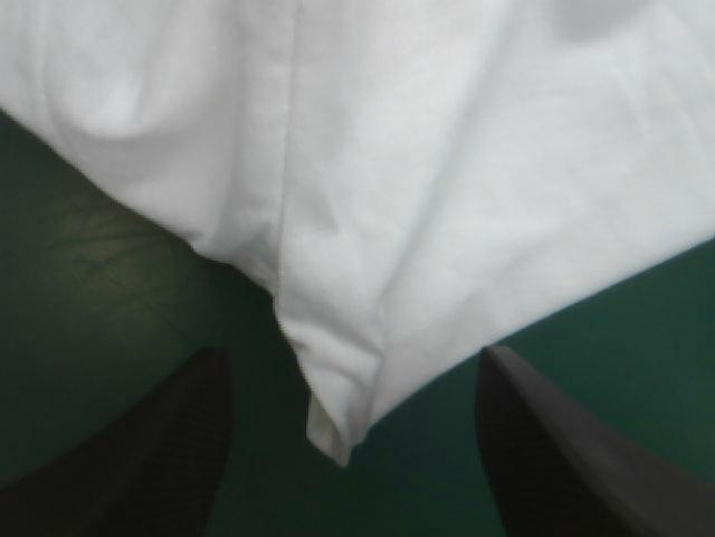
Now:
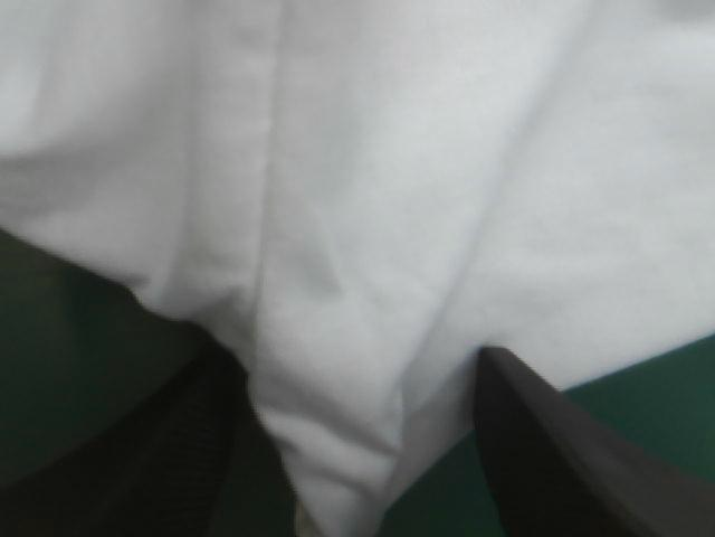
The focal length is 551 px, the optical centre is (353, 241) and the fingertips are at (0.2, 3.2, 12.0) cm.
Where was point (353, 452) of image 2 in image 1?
[349, 349]
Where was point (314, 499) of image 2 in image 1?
[321, 386]
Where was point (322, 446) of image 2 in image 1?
[326, 345]
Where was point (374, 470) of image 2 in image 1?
[365, 364]
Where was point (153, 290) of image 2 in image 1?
[206, 239]
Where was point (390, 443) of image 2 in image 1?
[376, 344]
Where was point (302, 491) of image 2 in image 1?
[312, 381]
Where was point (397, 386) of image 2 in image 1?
[379, 299]
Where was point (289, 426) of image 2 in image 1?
[303, 331]
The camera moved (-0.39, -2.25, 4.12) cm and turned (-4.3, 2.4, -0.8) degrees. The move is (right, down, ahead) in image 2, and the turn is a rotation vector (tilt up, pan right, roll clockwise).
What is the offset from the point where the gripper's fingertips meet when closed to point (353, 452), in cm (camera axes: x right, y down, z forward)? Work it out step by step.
In image 1: (349, 349)
Lens distortion: small
With the camera's turn undone = (349, 349) rotated by (4.3, -2.4, 0.8) degrees = (325, 306)
Parallax in y = 306 - 452 = -146 px
Pixels from centre = 306 - 241 = 65 px
Depth = (focal length * move down - pixels from centre * move ahead) / parallax = (551 * (-2.25) - 65 * 4.12) / (-146) = (-1239.75 - 267.8) / (-146) = -1507.55 / (-146) = 10.3 cm
Right of the camera = (x - centre x) * depth / focal length = (353 - 353) * 10.3 / 551 = 0.0 cm
Down from the camera = (y - centre y) * depth / focal length = (452 - 241) * 10.3 / 551 = 3.9 cm
From the fingertips = (right, down, depth) - fingertips = (0.0, 3.9, 10.3) - (0.2, 3.2, 12.0) = (-0.2, 0.7, -1.7) cm
Would closing now pinch that exact spot? yes
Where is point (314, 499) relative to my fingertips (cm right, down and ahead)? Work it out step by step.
In image 1: (321, 386)
Lens distortion: small
With the camera's turn undone = (321, 386) rotated by (4.3, -2.4, 0.8) degrees = (297, 342)
Parallax in y = 342 - 499 = -157 px
Pixels from centre = 342 - 241 = 101 px
Depth = (focal length * move down - pixels from centre * move ahead) / parallax = (551 * (-2.25) - 101 * 4.12) / (-157) = (-1239.75 - 416.12) / (-157) = -1655.87 / (-157) = 10.5 cm
Right of the camera = (x - centre x) * depth / focal length = (314 - 353) * 10.5 / 551 = -0.7 cm
Down from the camera = (y - centre y) * depth / focal length = (499 - 241) * 10.5 / 551 = 4.9 cm
From the fingertips = (right, down, depth) - fingertips = (-0.7, 4.9, 10.5) - (0.2, 3.2, 12.0) = (-0.9, 1.7, -1.5) cm
Would closing now pinch that exact spot? maybe
